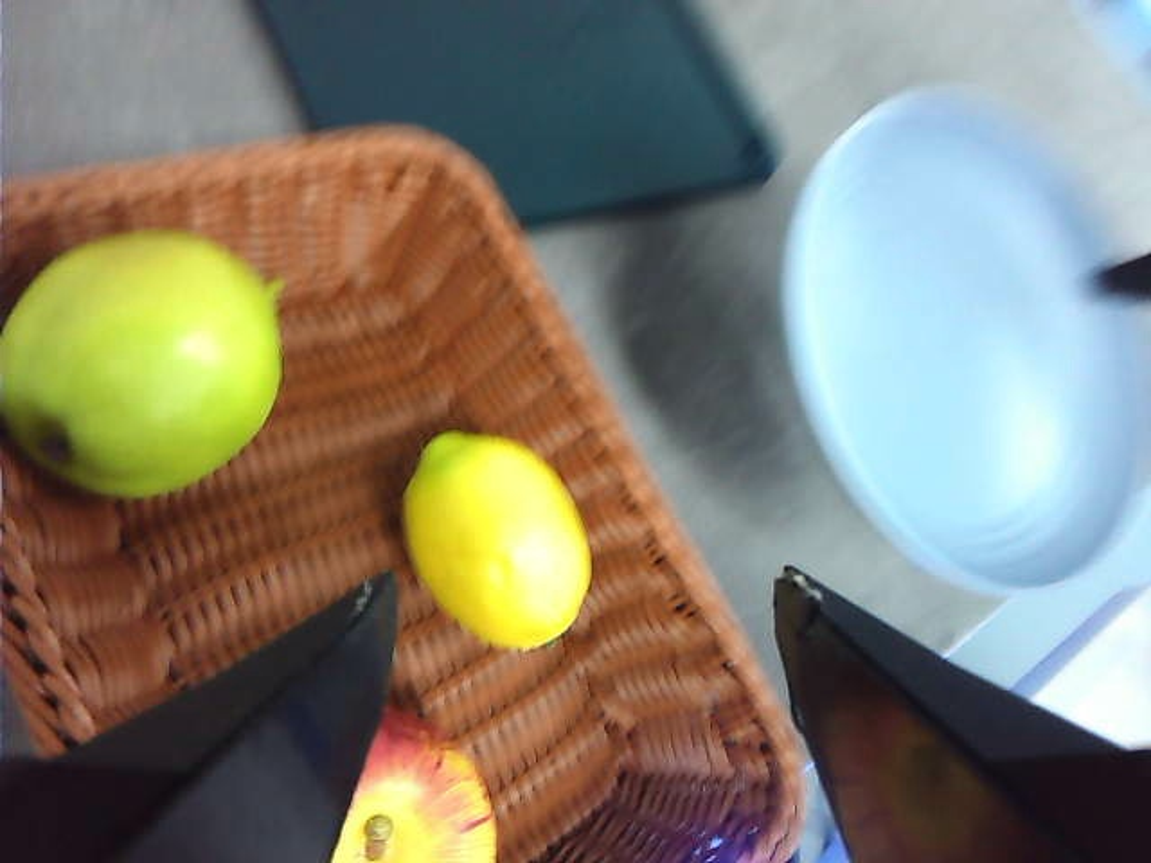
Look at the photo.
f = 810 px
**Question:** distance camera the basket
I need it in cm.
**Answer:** 29.7

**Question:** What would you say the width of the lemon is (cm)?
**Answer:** 6.3

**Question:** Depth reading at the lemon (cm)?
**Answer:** 26.3

